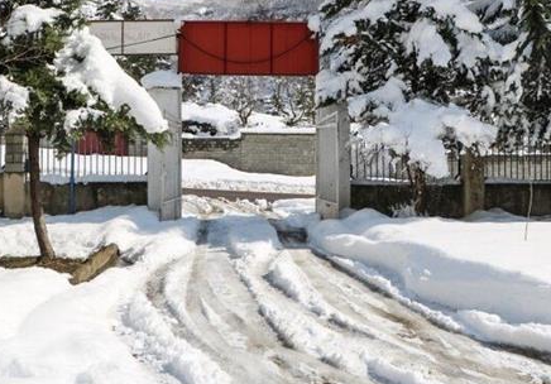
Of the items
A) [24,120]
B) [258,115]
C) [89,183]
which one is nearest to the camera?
[24,120]

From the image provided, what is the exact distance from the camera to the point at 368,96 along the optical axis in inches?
503

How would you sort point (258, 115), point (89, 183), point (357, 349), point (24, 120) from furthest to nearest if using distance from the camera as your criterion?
point (258, 115), point (89, 183), point (24, 120), point (357, 349)

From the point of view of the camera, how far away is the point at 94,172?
1561 cm

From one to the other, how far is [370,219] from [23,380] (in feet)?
30.2

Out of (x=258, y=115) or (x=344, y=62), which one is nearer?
(x=344, y=62)

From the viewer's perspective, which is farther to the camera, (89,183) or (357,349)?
(89,183)

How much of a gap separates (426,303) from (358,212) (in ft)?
19.8

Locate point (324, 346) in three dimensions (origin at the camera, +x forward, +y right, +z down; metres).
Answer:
(5.89, 0.49, 1.58)

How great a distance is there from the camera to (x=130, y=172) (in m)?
16.2

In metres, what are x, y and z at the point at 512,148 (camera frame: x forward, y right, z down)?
(14.61, 6.07, -1.13)

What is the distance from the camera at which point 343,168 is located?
14.5m

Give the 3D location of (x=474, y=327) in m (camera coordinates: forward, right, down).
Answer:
(6.61, 2.26, 1.54)

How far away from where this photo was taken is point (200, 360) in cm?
527

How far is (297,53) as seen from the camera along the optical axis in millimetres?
14913

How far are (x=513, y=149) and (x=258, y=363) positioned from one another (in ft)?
37.9

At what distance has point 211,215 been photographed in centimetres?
1644

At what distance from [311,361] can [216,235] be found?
7.76 metres

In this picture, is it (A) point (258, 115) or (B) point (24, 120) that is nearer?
(B) point (24, 120)

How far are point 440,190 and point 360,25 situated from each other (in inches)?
186

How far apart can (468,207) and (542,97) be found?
3.19 metres

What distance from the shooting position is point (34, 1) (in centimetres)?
936

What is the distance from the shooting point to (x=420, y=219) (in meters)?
12.1
